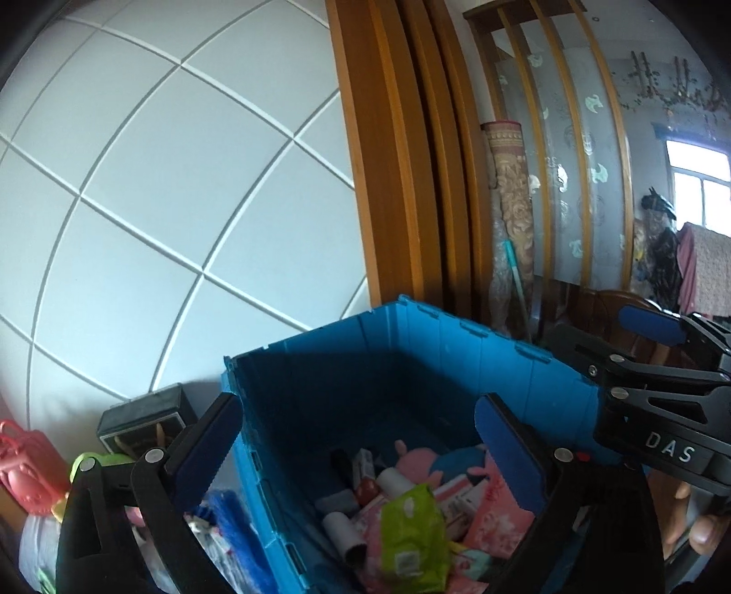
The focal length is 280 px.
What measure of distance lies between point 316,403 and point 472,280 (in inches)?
27.25

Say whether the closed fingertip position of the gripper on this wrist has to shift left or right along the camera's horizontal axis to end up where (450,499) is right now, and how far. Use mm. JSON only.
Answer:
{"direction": "right", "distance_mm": 130}

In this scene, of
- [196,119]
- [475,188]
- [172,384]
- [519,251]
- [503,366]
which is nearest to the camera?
[503,366]

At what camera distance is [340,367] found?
0.587 meters

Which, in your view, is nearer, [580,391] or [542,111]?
[580,391]

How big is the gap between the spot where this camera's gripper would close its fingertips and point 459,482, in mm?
352

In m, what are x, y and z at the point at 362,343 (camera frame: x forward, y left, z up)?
(0.604, -0.005, -0.067)

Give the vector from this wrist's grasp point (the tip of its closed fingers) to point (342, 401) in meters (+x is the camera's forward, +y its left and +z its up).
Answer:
(0.472, 0.039, -0.162)

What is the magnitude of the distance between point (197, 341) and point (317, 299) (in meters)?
0.361

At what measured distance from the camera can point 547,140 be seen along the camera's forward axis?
3.035ft

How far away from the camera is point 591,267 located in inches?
38.05

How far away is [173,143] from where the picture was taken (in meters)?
0.484

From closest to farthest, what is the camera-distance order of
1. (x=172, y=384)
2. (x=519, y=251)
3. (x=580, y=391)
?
(x=580, y=391), (x=172, y=384), (x=519, y=251)

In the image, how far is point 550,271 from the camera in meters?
1.158

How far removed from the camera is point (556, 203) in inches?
40.98

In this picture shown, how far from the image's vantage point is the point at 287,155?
2.126ft

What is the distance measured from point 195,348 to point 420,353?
566 mm

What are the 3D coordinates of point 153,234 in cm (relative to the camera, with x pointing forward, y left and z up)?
(52.7, 49.7, 18.8)

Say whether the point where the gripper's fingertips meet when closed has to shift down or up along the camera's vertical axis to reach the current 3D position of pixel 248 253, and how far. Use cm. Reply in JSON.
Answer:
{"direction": "up", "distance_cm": 18.4}

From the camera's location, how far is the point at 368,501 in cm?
41.3

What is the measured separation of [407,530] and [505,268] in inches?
39.49

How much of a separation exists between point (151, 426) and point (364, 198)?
783 millimetres

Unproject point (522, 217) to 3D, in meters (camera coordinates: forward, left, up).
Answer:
(0.975, -0.667, 0.389)

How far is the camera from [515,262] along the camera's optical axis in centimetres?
100.1

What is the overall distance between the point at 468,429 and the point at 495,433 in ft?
1.546

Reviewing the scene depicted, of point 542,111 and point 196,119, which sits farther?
point 542,111

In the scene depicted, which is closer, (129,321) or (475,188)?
(129,321)
